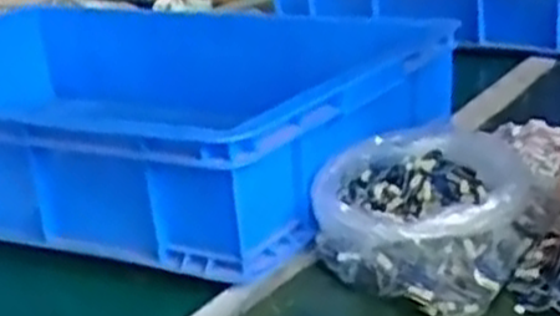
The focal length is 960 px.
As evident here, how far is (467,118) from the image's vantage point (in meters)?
1.251

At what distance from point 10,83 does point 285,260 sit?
0.663 m

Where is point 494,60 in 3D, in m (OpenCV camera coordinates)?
(0.324, -0.147, 1.446)

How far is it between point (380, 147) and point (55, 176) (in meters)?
0.276

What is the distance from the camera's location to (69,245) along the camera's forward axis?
2.645 feet

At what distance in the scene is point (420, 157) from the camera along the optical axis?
86.1cm

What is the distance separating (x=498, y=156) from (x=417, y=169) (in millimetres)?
79

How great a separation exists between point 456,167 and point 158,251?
0.267 metres

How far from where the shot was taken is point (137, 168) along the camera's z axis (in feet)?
2.420

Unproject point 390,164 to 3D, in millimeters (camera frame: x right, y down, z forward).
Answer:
(98, 6, 853)

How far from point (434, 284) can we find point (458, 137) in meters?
0.250

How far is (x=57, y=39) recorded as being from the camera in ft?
4.104

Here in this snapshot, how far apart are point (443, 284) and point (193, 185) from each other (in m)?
0.193

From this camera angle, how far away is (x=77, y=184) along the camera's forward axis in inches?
31.08

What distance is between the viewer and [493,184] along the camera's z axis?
76.1 centimetres

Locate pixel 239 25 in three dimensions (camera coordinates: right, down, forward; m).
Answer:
(-0.044, -0.147, 1.099)

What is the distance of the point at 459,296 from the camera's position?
657 millimetres

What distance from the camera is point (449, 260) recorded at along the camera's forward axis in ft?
2.247
